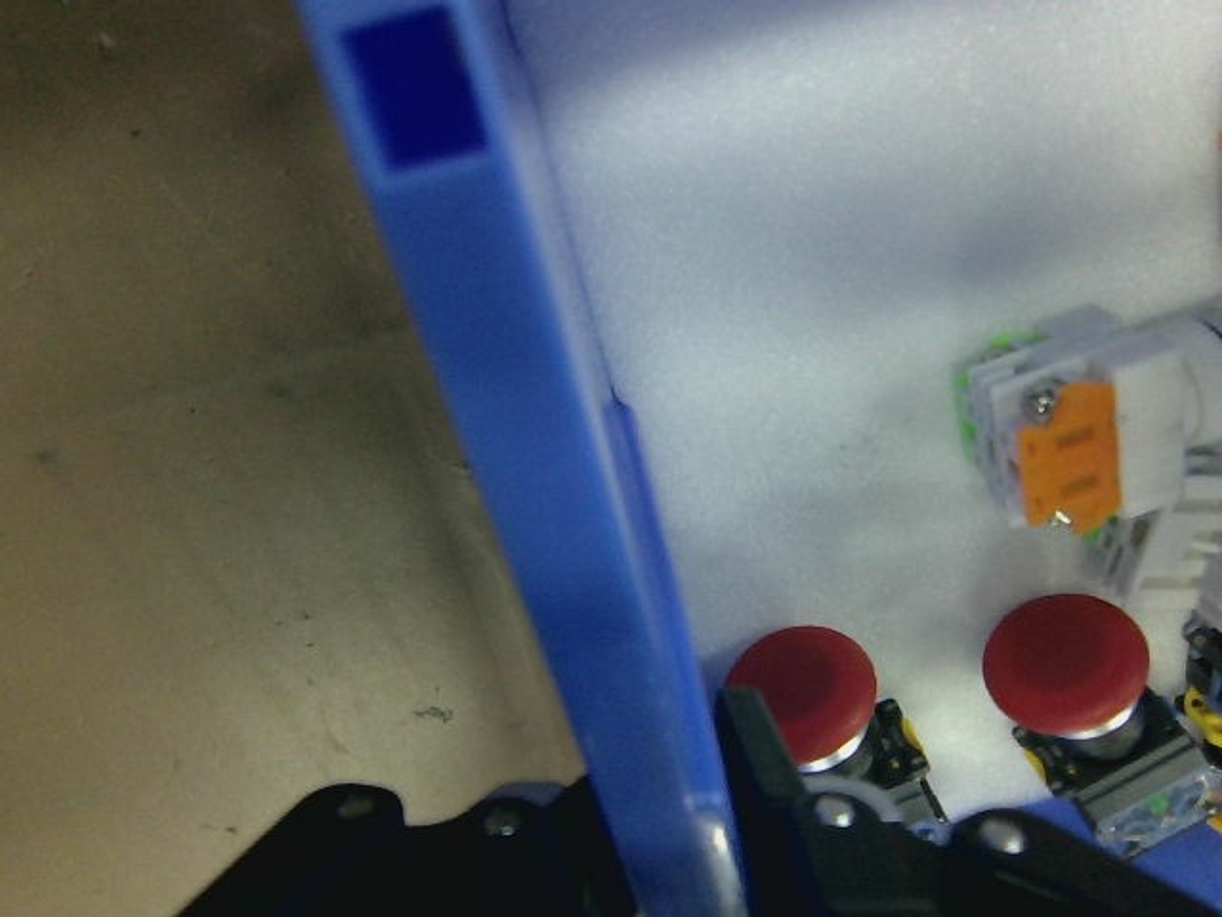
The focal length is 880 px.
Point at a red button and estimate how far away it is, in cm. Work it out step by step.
Position in the image: (1066, 658)
Endpoints: (1066, 595), (1066, 734)
Size in pixels = 734 - 595 = 139 px
True size ≈ 3.8 cm
Distance from the camera = focal length × true size / size in pixels = 880 × 3.8 / 139 = 24.1 cm
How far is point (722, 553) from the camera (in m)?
0.238
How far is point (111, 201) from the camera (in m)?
0.195
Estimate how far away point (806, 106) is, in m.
0.188
